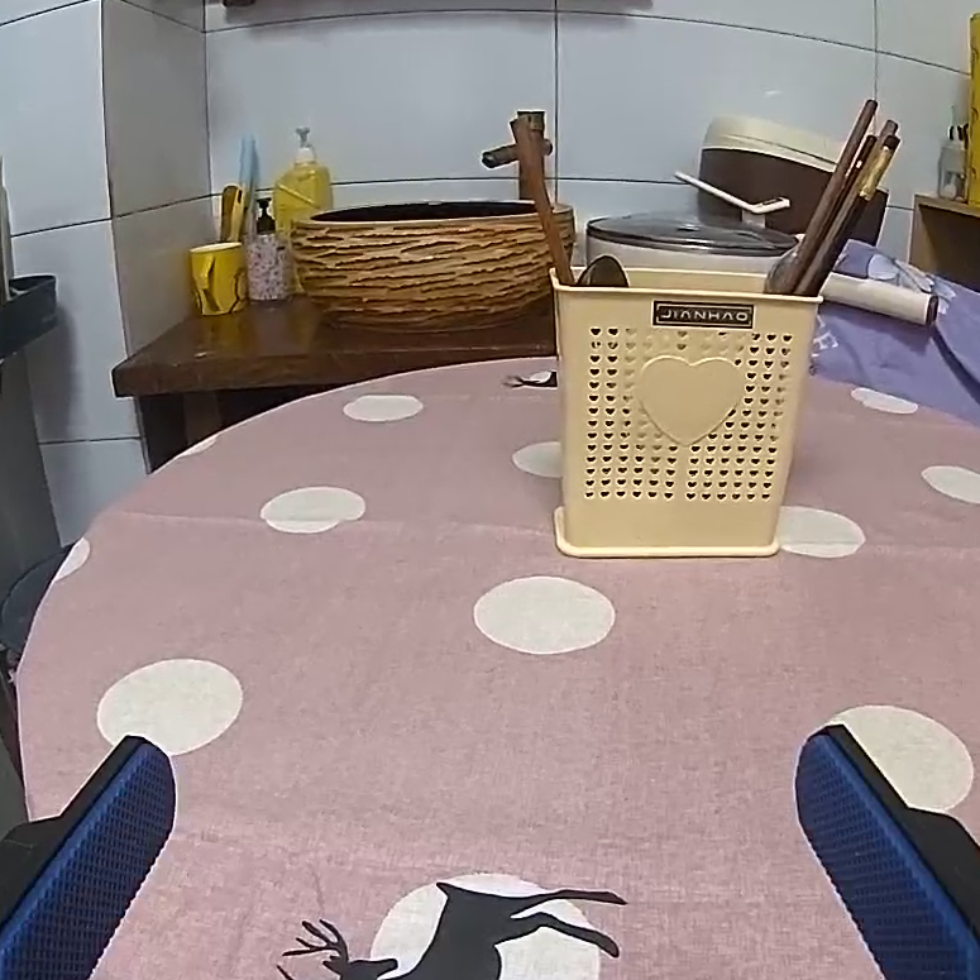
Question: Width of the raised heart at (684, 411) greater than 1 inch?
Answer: Yes

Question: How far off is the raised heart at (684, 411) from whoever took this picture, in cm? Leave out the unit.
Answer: 40

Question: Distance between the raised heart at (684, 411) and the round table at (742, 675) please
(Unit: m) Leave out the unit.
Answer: 0.14

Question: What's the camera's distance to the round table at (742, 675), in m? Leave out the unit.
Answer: 0.34

